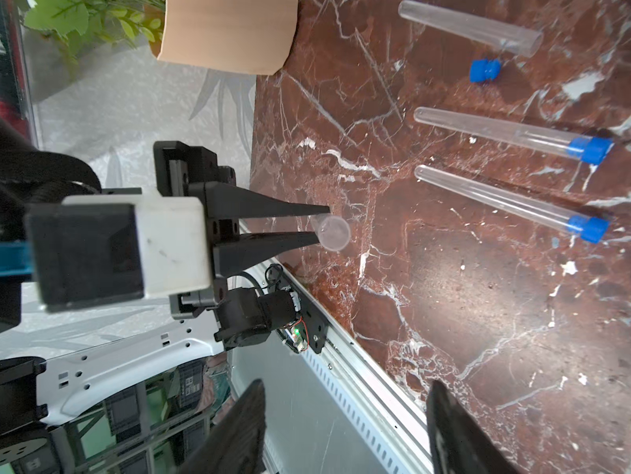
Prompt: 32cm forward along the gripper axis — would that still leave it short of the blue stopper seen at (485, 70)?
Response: No.

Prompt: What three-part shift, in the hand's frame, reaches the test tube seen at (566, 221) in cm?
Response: Right 16.4cm, up 1.1cm, forward 12.1cm.

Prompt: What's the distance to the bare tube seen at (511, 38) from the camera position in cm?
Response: Around 21.8cm.

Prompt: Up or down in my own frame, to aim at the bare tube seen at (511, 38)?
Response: Up.

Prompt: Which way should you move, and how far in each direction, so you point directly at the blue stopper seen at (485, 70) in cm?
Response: Right 11.7cm, up 10.6cm.

